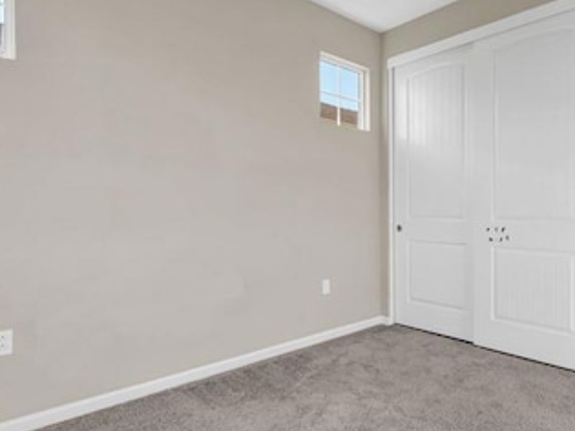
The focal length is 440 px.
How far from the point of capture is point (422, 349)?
328cm

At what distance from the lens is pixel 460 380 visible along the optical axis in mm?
2643

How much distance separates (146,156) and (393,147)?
85.2 inches

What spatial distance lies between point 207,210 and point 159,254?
406 mm

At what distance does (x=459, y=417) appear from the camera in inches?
86.3

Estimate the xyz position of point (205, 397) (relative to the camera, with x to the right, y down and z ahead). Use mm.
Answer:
(-436, 1062, 2734)

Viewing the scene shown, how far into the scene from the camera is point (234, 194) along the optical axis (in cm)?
319

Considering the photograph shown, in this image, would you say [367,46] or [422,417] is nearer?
[422,417]

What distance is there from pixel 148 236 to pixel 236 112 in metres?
1.01

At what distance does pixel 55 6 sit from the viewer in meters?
2.56

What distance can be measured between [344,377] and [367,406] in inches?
17.7

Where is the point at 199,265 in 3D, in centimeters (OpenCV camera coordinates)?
(-52, 33, 304)

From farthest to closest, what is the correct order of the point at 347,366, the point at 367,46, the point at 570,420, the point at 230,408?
the point at 367,46 > the point at 347,366 > the point at 230,408 > the point at 570,420

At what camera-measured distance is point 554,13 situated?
268cm

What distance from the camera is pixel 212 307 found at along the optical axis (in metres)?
3.09

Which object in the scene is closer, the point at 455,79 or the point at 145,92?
the point at 145,92

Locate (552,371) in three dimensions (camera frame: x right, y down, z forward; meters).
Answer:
(1.77, 1.04, 2.65)

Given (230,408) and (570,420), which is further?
(230,408)

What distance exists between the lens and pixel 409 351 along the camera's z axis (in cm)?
326

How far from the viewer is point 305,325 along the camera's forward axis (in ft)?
11.7

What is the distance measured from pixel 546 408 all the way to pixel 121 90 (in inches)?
117

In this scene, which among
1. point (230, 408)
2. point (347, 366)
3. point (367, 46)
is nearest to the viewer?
point (230, 408)

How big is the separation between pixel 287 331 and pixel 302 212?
92cm
